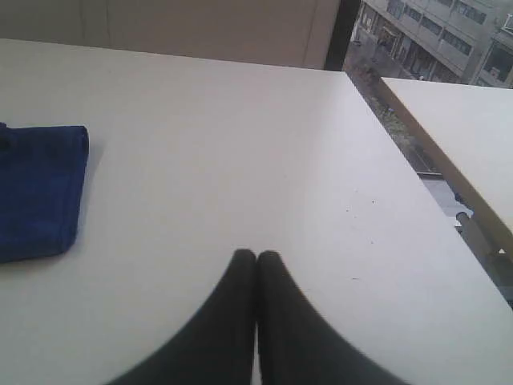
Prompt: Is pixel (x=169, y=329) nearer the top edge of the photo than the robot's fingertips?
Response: No.

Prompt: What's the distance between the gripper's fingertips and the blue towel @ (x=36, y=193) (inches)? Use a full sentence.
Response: From the fingertips, the distance to the blue towel @ (x=36, y=193) comes to 11.3 in.

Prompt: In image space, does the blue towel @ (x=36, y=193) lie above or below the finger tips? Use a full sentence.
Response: In the photo, the blue towel @ (x=36, y=193) is above the finger tips.

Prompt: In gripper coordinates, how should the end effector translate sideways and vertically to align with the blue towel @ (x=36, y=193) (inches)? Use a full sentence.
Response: Aligning the claw with the blue towel @ (x=36, y=193) in the gripper's frame takes 7.2 in left and 2.4 in down.

